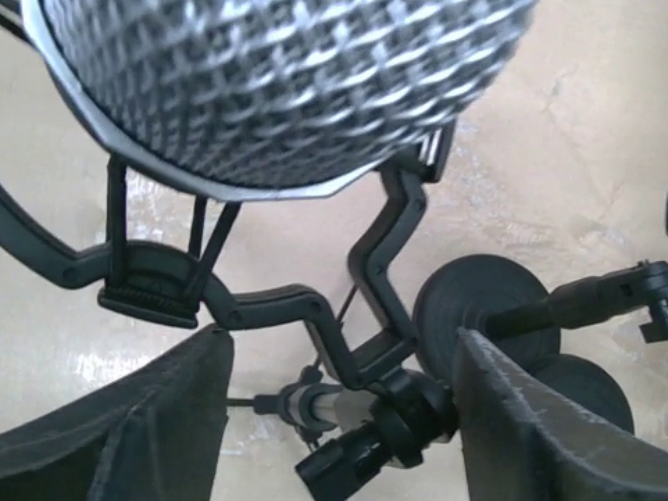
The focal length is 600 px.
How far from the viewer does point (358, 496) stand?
38.6cm

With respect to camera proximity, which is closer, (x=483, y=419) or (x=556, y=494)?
(x=556, y=494)

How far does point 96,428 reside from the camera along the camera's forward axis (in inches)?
3.33

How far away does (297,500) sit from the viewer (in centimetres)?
37.8

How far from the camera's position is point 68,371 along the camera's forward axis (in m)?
0.375

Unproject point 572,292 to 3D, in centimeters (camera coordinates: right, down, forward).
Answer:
(12.3, 2.1, 29.8)

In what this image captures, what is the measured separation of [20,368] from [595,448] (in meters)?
0.373

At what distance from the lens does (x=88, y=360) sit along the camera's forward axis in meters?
0.378

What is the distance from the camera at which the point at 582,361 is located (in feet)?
1.367

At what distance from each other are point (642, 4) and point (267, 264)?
42.2 centimetres

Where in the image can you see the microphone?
(265,28)

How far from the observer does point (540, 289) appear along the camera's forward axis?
426 millimetres

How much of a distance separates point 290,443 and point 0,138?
27.5cm

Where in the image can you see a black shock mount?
[153, 285]

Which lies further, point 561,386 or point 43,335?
point 561,386

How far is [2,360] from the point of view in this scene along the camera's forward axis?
371 mm

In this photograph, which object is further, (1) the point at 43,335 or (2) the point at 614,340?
(2) the point at 614,340

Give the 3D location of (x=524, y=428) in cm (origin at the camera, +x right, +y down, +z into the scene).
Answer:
(2.7, 2.6, 8.5)

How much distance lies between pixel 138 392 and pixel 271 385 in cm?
30.0
